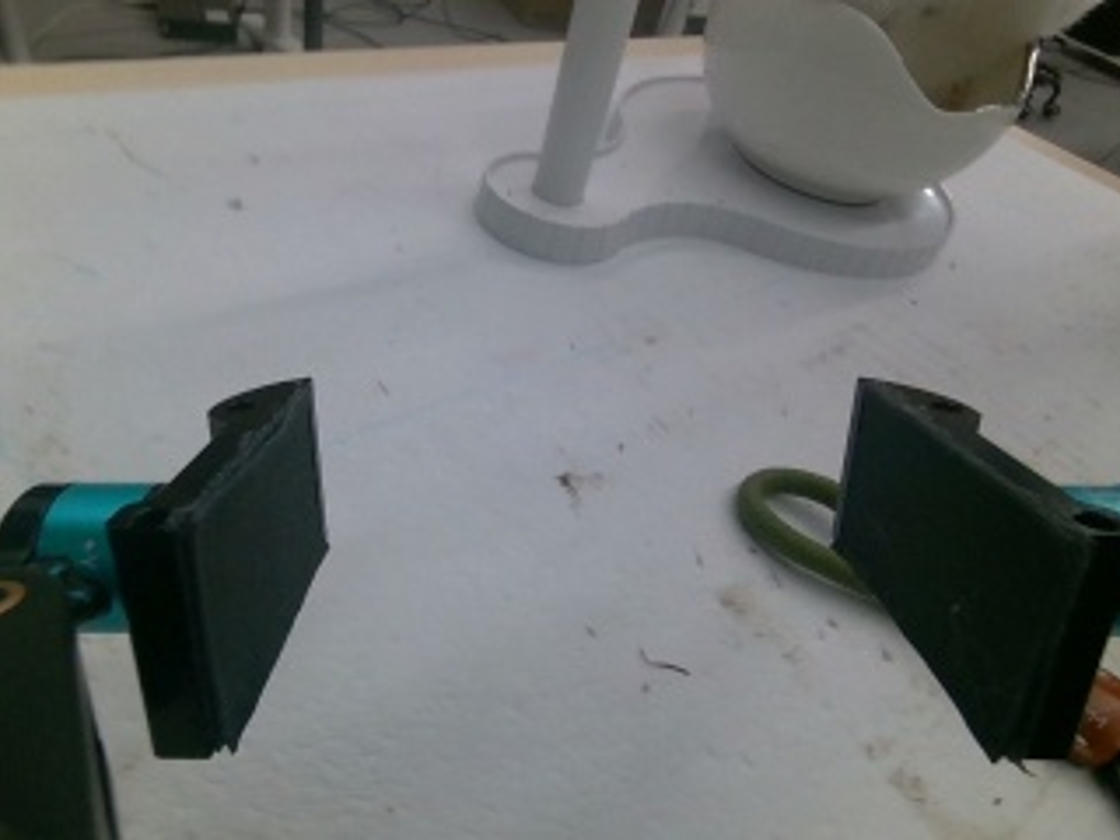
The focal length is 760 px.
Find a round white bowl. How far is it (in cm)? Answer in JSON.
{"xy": [831, 120], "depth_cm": 29.5}
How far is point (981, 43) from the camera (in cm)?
31.1
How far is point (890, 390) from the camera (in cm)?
9.8
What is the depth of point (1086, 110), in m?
3.523
